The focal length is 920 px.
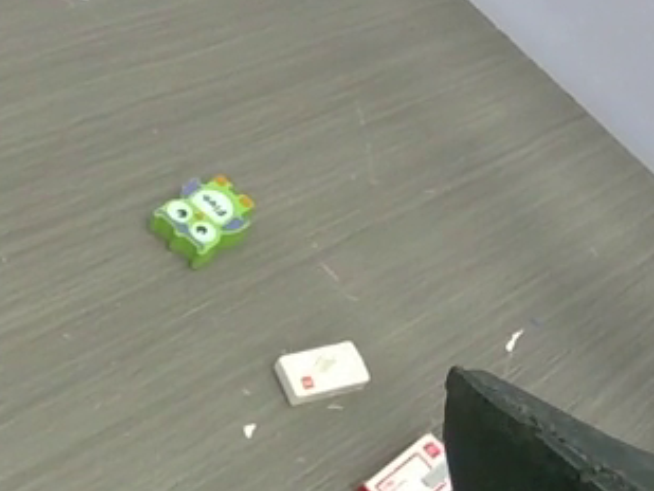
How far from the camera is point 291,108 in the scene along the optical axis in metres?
0.77

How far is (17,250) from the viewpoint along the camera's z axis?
0.59 meters

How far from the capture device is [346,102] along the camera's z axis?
2.635 ft

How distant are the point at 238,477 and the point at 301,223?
0.22m

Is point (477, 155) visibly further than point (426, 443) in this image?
Yes

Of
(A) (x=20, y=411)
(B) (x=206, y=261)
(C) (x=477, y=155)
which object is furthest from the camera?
(C) (x=477, y=155)

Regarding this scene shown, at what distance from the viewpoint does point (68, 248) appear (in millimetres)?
606

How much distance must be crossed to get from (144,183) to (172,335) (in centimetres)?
13.1

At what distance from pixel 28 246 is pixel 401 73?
405mm

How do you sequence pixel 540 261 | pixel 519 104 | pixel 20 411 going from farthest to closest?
pixel 519 104
pixel 540 261
pixel 20 411

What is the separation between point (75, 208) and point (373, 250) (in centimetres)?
22.7

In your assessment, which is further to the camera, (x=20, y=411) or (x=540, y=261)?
(x=540, y=261)

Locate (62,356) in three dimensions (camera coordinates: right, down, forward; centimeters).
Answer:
(-16.6, 7.0, 55.5)

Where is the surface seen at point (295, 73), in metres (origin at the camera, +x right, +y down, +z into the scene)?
(-0.031, -0.150, 0.805)

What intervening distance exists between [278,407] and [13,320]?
0.18 m

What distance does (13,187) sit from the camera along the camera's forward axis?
62.0 cm

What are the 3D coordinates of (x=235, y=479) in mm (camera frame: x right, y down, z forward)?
(-56, 142, 551)

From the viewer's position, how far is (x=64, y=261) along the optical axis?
59.9cm

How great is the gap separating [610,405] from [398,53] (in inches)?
14.54

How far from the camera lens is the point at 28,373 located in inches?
21.25

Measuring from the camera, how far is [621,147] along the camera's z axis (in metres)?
0.90

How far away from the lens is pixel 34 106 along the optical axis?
0.67 m
